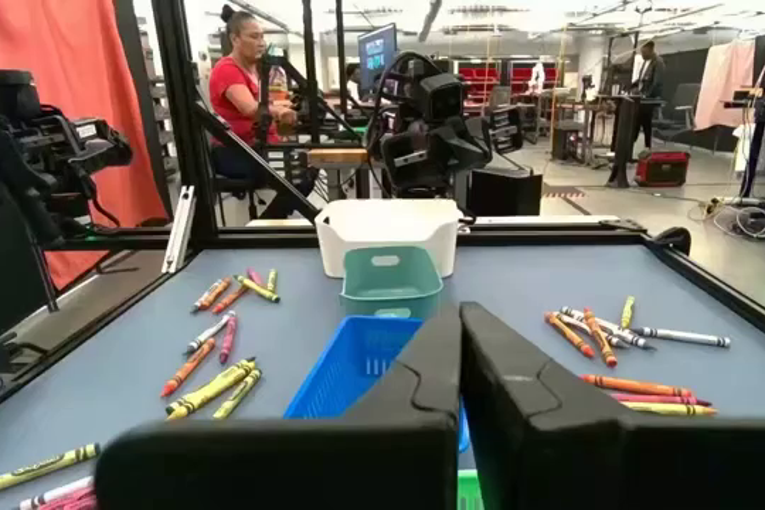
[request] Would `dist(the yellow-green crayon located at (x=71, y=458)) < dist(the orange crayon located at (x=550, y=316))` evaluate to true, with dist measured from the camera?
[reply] Yes
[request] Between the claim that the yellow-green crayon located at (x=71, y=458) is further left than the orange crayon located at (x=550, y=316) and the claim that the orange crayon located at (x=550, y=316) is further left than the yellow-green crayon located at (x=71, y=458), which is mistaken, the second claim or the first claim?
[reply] The second claim
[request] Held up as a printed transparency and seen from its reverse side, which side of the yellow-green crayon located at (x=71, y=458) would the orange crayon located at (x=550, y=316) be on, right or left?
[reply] Left
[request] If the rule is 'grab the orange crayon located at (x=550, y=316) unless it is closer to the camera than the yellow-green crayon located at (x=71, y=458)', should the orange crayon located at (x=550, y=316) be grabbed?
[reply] Yes
